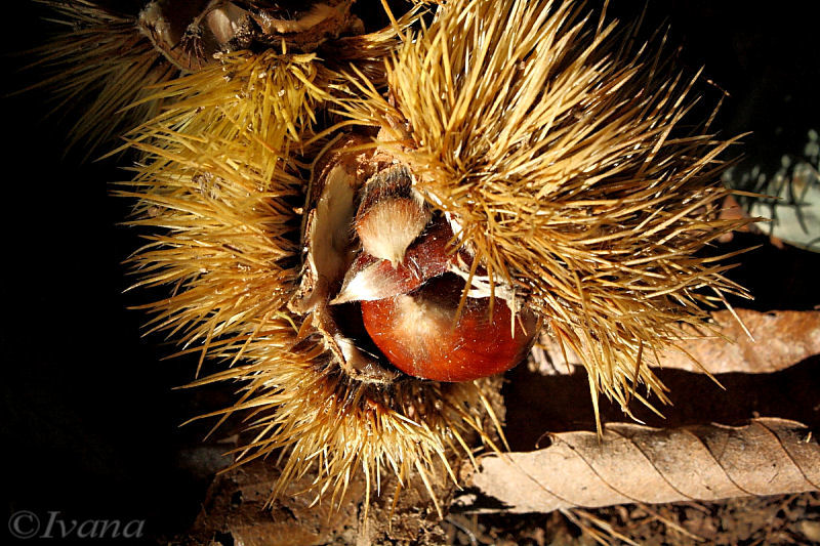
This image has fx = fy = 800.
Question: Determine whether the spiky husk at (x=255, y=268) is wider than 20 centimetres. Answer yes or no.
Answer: No.

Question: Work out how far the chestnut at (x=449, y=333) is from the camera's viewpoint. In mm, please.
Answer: 126 millimetres.

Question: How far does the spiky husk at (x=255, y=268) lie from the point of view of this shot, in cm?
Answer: 12.9 centimetres.

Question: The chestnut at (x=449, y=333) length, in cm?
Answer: 2.7 centimetres.

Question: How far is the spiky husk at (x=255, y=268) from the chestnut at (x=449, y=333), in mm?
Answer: 33 millimetres.

